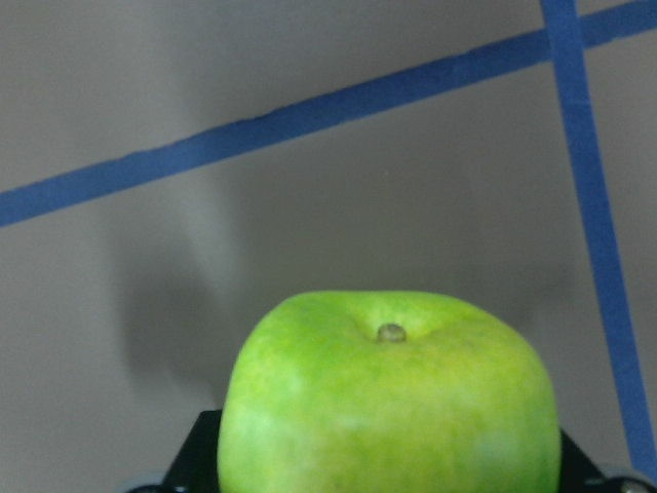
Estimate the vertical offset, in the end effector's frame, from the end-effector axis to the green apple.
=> Up 1.2 inches.
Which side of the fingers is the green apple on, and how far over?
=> Left 0.2 inches.
